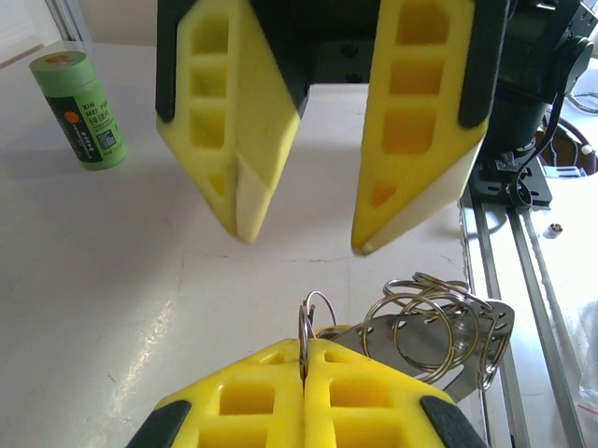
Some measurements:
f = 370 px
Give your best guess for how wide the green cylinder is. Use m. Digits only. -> 0.049
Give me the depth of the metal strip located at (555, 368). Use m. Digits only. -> 0.231
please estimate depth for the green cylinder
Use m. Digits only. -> 0.324
